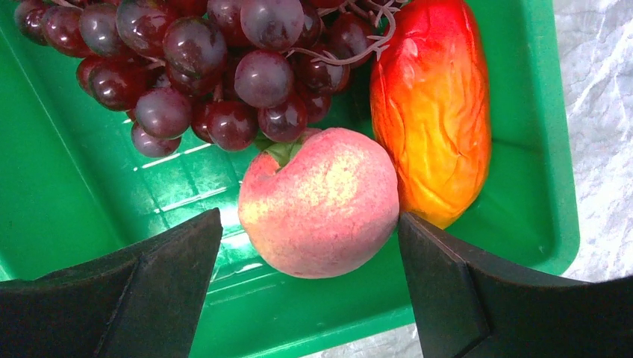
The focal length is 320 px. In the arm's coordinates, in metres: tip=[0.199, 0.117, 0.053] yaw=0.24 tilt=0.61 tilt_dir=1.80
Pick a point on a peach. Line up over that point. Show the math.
Peach: pixel (319, 205)
Where the gripper would land: (309, 218)
Offset right in the image ≈ 0.005 m
Offset up in the image ≈ 0.013 m
Image right, in the arm's axes = (cos(yaw), sin(yaw)) = (cos(0.24), sin(0.24)) = (0.971, 0.238)
Image up, in the arm's axes = (-sin(yaw), cos(yaw)) = (-0.238, 0.971)
Move = offset right · image right + offset up · image up = 0.005 · (0.971, 0.238) + 0.013 · (-0.238, 0.971) = (0.002, 0.014) m
Target = tip + move = (0.199, 0.117) + (0.002, 0.014) = (0.201, 0.131) m
Length of the move = √(0.002² + 0.014²) = 0.014 m
Lined up before moving (within 0.02 m)? 0.014 < 0.02, so yes
